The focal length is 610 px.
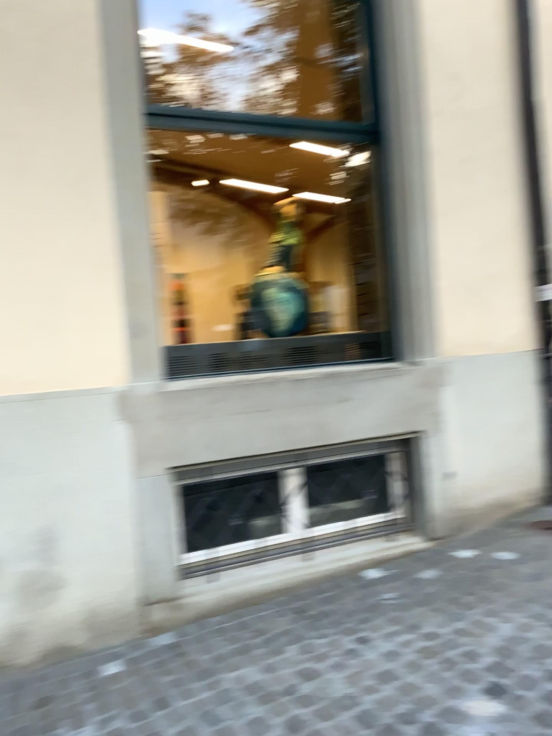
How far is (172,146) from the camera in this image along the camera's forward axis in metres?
2.95

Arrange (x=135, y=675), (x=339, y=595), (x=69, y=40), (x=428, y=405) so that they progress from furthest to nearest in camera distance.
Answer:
(x=428, y=405), (x=339, y=595), (x=69, y=40), (x=135, y=675)

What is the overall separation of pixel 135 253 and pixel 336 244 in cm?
135

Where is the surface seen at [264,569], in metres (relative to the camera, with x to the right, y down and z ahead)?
(-0.05, 1.07, 3.13)

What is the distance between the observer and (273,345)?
3449 millimetres

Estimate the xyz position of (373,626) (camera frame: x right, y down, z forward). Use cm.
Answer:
(43, 116, 267)

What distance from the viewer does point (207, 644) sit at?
8.88 feet

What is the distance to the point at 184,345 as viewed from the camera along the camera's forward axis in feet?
9.93

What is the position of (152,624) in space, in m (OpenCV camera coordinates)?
(-0.57, 1.23, 2.86)

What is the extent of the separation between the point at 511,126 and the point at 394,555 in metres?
2.61

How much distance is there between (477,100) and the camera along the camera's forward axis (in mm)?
3576

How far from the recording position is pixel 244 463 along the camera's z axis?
3.05 m

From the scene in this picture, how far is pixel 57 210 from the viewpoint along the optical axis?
8.98 feet

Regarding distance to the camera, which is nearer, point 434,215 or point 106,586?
point 106,586

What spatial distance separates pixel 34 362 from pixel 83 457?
1.55 feet

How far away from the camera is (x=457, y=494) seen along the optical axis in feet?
11.4

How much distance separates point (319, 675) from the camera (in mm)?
2354

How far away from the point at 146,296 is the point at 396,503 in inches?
71.1

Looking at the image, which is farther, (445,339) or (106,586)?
(445,339)

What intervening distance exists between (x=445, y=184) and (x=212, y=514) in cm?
221

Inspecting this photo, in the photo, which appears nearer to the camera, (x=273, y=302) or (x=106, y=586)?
(x=106, y=586)

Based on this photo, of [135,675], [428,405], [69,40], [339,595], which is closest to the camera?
[135,675]

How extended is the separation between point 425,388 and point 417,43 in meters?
1.93
